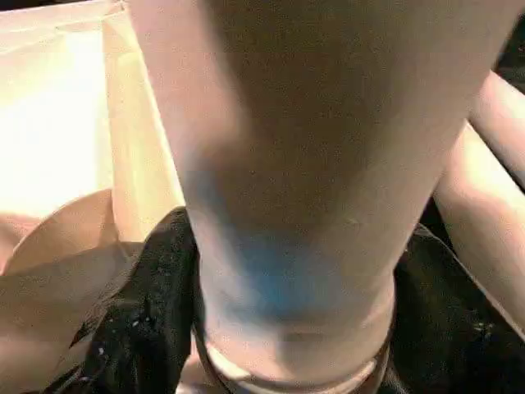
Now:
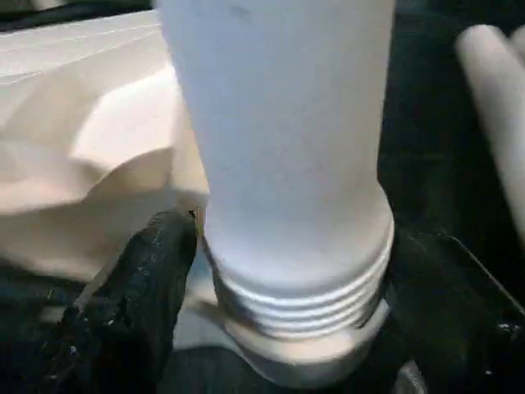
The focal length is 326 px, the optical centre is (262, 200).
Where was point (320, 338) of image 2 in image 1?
out of view
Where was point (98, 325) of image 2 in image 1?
on the gripper
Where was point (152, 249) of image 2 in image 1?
on the gripper
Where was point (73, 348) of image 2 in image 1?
on the gripper
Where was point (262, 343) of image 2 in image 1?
out of view
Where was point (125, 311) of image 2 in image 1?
on the gripper
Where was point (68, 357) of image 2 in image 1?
on the gripper
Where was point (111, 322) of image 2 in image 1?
on the gripper
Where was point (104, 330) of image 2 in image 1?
on the gripper
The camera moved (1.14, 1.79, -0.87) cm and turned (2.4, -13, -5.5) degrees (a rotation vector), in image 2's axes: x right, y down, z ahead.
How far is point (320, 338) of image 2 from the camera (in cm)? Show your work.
Match in image 1: out of view, so can't triangulate
Depth ≈ 7.8 cm
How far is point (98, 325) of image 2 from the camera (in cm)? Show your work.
Match in image 1: it moves with the camera, so can't triangulate
Depth ≈ 5.3 cm
